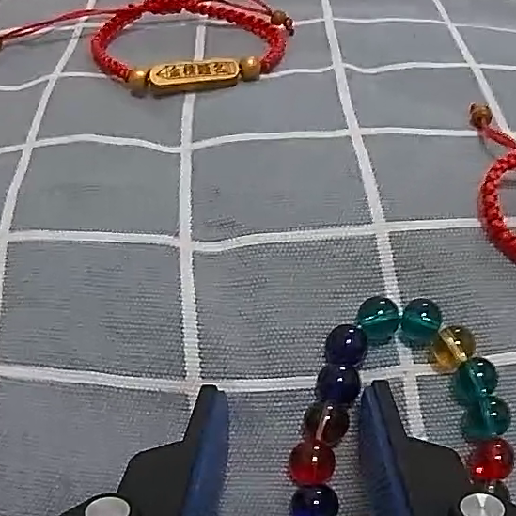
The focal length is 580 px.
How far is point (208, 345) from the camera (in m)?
0.130
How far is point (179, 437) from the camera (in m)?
0.118
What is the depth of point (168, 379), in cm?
12.5
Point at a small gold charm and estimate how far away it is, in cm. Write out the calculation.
Position in the image: (173, 76)
Endpoints: (146, 80), (240, 71)
Span in the image = sqrt((240 - 146)**2 + (80 - 71)**2) = 94 px
Real span ~ 3.1 cm
Depth = focal length * real span / span in the image = 580 * 3.1 / 94 = 19.1 cm
